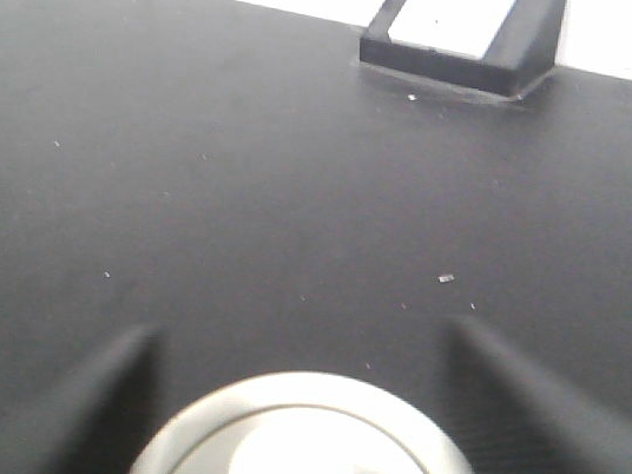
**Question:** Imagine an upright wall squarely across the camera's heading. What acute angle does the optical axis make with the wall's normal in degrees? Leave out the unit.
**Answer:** 38

